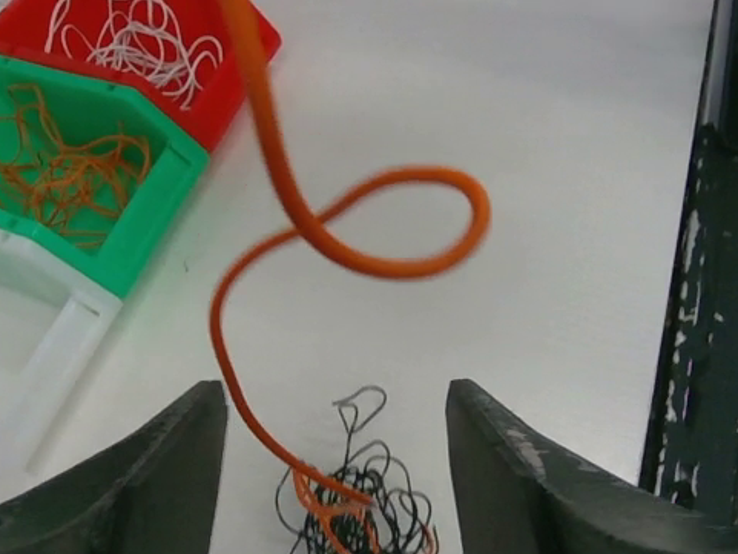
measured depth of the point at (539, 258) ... 437 mm.
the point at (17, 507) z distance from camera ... 77 mm.
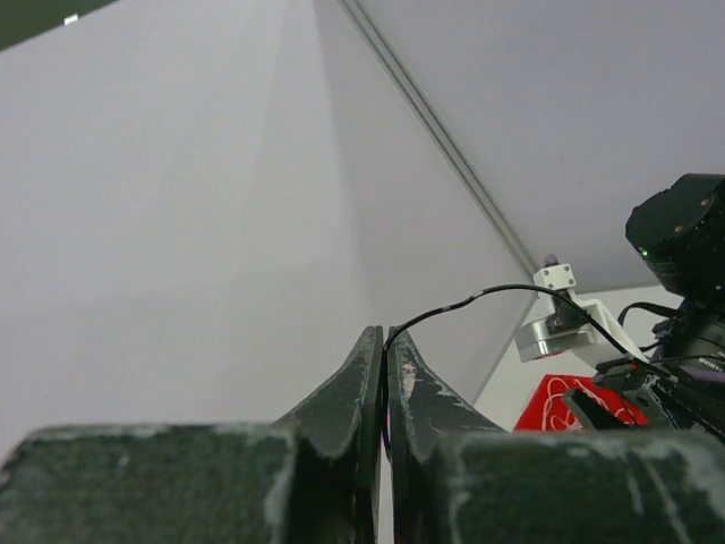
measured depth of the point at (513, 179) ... 1043 mm.
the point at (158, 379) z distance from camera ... 711 mm.
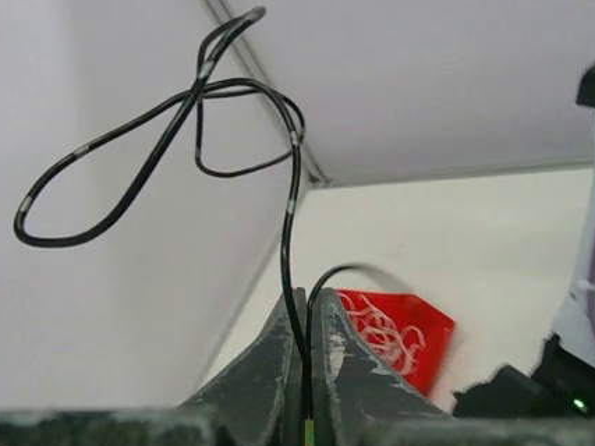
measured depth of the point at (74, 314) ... 803 mm.
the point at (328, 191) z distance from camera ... 1159 mm.
